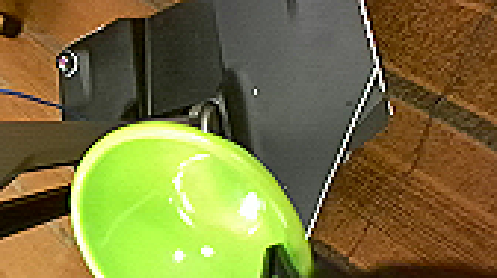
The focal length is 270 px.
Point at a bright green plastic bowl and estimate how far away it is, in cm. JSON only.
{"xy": [181, 208], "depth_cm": 16.4}
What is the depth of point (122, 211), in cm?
15.5
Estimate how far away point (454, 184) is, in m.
0.601
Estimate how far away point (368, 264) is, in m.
0.676
